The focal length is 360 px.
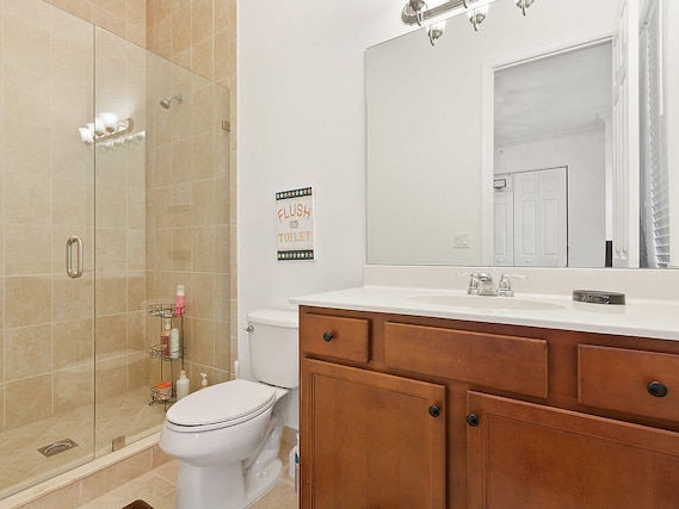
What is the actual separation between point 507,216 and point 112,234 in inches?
76.8

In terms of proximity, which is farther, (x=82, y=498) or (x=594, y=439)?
(x=82, y=498)

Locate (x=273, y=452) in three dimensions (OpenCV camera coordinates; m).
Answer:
(-0.30, 0.92, 1.66)

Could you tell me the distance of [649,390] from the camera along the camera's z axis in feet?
2.28

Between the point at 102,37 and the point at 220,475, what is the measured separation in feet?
7.09

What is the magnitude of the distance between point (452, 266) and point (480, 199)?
0.27 meters

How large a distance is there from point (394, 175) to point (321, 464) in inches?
43.5

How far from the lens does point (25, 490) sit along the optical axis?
1.35 m

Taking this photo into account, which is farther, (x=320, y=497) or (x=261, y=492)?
(x=261, y=492)

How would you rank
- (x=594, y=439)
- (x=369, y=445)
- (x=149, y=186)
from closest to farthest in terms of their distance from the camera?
(x=594, y=439) < (x=369, y=445) < (x=149, y=186)

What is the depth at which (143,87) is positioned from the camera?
200 centimetres

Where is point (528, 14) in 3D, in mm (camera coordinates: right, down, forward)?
(662, -843, 1278)

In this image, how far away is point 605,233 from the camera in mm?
1157

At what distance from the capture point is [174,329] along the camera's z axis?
2067 millimetres

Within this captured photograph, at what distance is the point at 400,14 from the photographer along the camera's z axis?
1519 mm

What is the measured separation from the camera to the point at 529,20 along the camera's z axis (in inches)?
50.3

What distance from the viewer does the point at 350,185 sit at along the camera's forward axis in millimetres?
1636

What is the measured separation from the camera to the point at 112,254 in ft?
6.37

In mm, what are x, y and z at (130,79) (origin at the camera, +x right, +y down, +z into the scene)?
(-1142, -959, 1948)

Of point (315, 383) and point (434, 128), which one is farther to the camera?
point (434, 128)

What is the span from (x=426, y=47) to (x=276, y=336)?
1.39 meters

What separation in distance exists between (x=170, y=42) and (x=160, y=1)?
34cm

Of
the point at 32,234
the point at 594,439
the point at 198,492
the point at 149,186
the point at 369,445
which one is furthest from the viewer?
the point at 149,186
